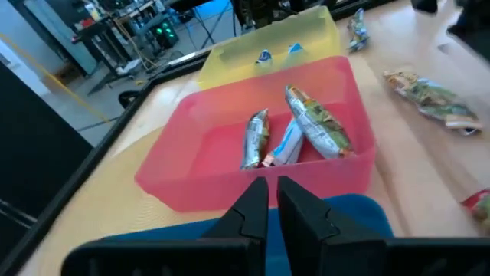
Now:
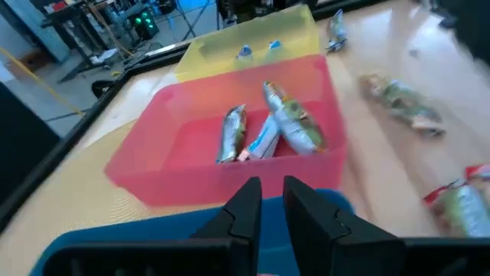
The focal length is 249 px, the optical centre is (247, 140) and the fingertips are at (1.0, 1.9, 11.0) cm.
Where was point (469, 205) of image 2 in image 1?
out of view
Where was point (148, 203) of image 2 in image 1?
[177, 210]
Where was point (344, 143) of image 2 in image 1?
[371, 146]
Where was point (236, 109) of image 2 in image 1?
[259, 114]
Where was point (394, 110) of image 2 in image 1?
[424, 109]
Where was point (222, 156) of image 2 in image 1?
[246, 162]
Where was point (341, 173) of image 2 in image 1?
[370, 178]
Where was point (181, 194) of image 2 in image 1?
[208, 201]
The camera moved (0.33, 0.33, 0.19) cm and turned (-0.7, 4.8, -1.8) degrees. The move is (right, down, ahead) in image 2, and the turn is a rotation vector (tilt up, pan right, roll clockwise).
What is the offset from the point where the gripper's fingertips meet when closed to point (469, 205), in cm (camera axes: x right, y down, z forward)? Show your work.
In image 1: out of view, so can't triangulate
Estimated depth ≈ 18.1 cm
Right of the camera ≈ 16.4 cm
Down from the camera ≈ 4.8 cm
From the fingertips = (right, down, depth) − fingertips = (16.4, 4.8, 18.1) − (1.0, 1.9, 11.0) = (15.4, 2.9, 7.1) cm
Would the fingertips close on that exact spot? no
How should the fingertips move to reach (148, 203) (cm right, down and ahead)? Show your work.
In image 1: (177, 210)
Lens distortion: small
Corrected for the turn = (177, 210) rotated by (0.7, -4.8, 1.8) degrees = (152, 206)
Disparity in x = 152 − 148 = 4 px, too small to triangulate
Estimated depth ≈ 30.5 cm
Right of the camera = (x − centre x) × depth ÷ focal length = (148 − 247) × 30.5 ÷ 249 = -12.1 cm
Down from the camera = (y − centre y) × depth ÷ focal length = (203 − 140) × 30.5 ÷ 249 = 7.7 cm
From the fingertips = (right, down, depth) − fingertips = (-12.1, 7.7, 30.5) − (1.0, 1.9, 11.0) = (-13.1, 5.8, 19.5) cm
Would the fingertips close on that exact spot? no
